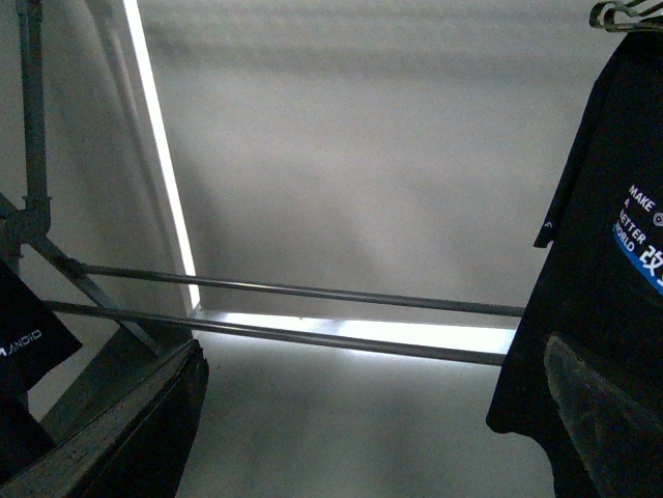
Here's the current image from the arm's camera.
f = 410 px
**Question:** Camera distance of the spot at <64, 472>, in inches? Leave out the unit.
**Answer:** 2.4

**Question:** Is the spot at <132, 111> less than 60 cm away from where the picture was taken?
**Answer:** no

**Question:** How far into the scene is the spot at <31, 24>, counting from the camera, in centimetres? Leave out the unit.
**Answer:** 89.1

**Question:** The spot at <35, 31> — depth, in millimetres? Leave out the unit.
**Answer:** 904

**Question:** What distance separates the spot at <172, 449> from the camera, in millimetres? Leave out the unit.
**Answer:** 82

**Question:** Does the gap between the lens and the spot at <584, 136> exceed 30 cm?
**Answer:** yes

